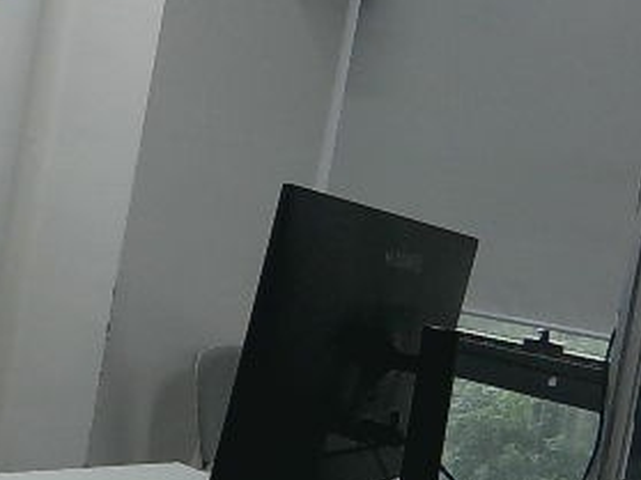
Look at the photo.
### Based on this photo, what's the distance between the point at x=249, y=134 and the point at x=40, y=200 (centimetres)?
54 cm.

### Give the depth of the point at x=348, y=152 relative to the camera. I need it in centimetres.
289 cm.

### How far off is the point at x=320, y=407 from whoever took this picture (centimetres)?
108 cm.

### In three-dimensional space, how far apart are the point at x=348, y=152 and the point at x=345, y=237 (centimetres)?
185 cm.

